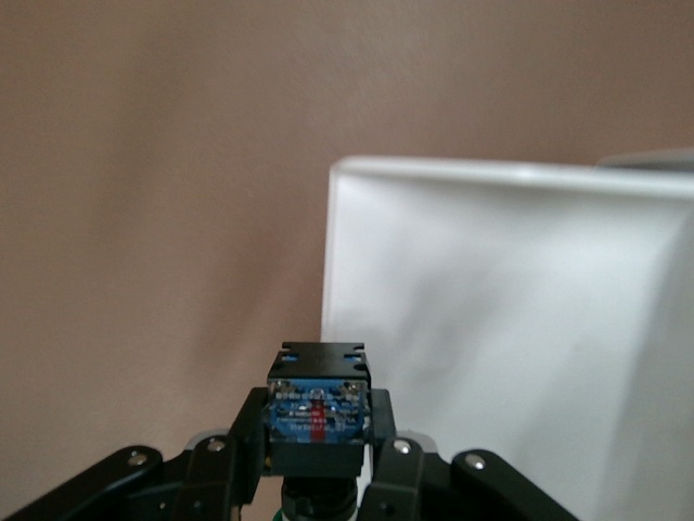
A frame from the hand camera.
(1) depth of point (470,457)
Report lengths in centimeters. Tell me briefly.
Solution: The depth of point (470,457) is 10.9 centimeters.
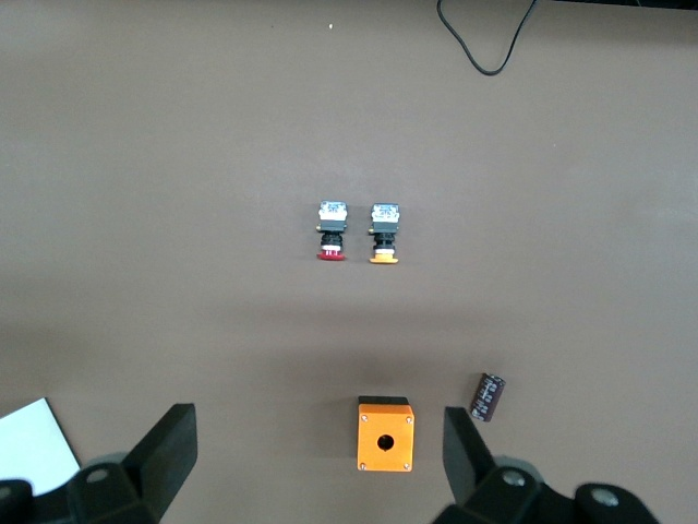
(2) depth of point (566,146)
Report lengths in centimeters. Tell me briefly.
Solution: The depth of point (566,146) is 59.1 centimeters.
